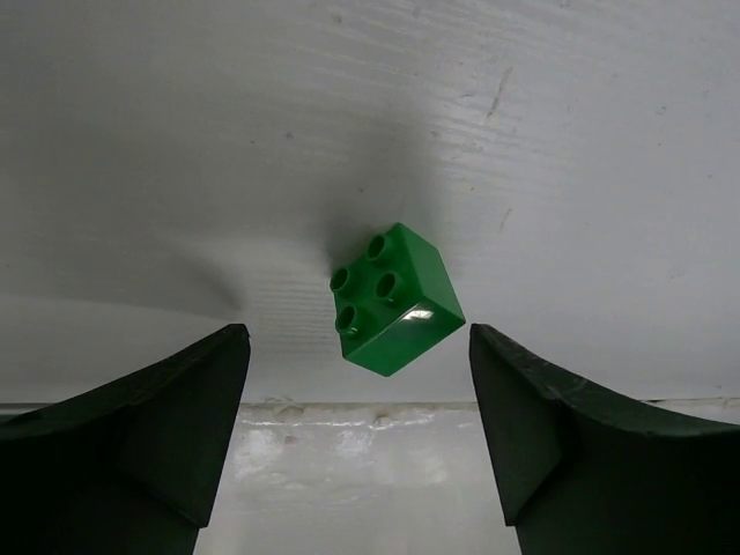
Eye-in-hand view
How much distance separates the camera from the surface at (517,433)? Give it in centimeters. Roughly 10.0 cm.
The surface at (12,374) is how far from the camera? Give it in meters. Around 0.156 m.
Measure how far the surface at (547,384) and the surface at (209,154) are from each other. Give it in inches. They're about 3.7 in apart.
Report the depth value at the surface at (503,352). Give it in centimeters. Somewhere near 11.4 cm.
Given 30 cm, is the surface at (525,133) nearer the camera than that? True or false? true
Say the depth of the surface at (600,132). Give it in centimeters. The surface at (600,132) sits about 12.5 cm away.
